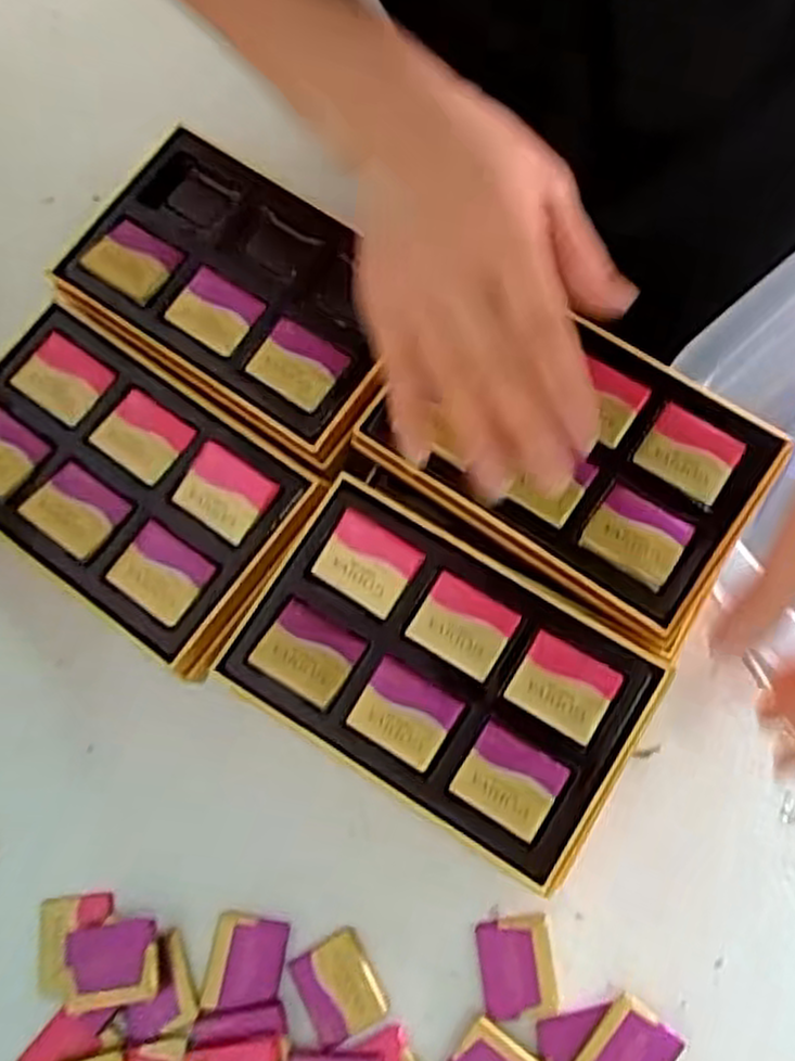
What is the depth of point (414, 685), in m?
0.337
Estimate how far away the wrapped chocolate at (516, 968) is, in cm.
37.0
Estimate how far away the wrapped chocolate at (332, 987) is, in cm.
36.8
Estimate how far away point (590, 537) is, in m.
0.362
